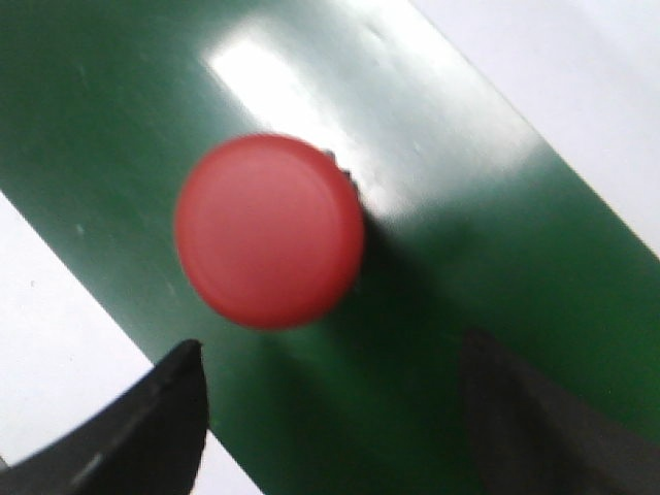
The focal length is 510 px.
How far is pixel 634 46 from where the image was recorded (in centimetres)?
22.9

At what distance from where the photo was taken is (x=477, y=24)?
234 millimetres

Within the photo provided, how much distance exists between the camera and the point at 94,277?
0.600 ft

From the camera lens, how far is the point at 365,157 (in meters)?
0.172

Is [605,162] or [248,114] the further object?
[605,162]

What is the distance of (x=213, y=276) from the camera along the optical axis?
0.348ft

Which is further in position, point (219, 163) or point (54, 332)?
point (54, 332)

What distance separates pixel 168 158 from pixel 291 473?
0.117 metres

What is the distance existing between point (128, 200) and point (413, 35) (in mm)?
114

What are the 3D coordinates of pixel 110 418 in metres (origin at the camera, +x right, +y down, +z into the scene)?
(-0.034, 0.029, 0.081)

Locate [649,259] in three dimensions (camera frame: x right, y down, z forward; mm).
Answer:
(101, 8, 161)

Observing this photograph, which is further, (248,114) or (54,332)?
(54,332)

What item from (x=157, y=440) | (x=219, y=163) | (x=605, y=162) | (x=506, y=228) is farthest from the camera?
(x=605, y=162)

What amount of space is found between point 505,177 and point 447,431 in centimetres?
8.6

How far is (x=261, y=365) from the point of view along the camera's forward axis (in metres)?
0.176

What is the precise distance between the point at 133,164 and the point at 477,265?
0.124 meters

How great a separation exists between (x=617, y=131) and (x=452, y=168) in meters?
0.109

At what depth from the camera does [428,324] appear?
0.170 meters

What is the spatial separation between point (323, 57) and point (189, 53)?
0.156 ft

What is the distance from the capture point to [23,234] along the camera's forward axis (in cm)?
26.1

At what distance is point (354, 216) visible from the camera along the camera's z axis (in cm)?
10.6

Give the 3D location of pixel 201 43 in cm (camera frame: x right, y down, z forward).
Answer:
(-4.4, -6.7, 17.9)

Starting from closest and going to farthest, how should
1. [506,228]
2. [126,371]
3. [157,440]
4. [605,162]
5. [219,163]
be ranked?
1. [157,440]
2. [219,163]
3. [506,228]
4. [605,162]
5. [126,371]
